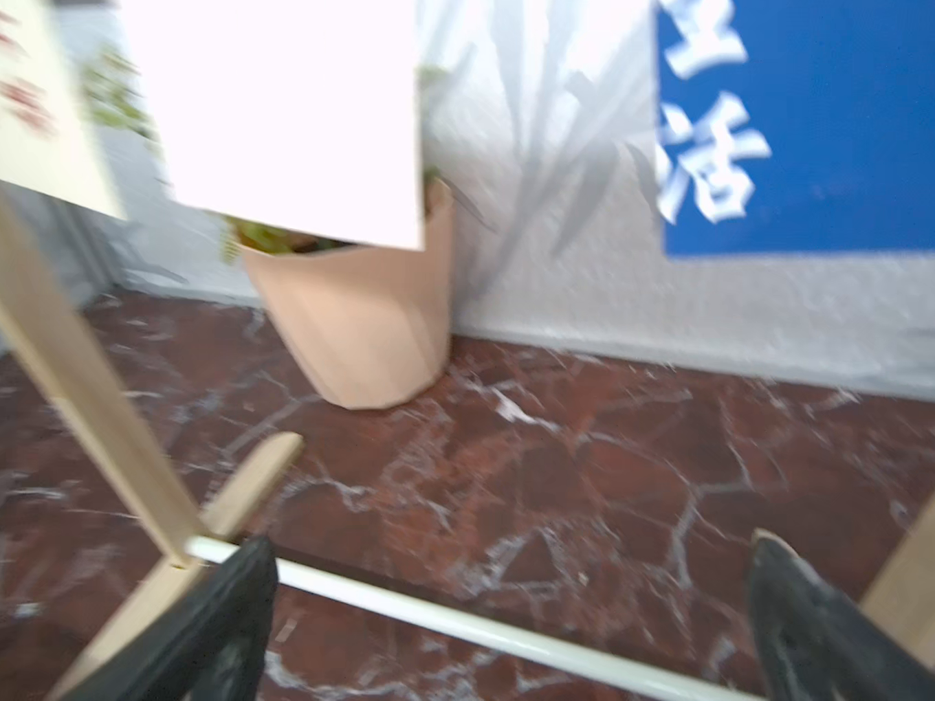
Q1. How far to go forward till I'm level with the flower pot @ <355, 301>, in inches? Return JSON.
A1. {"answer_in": 11.2}

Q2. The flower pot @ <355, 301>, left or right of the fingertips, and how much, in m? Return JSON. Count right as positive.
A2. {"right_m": -0.132}

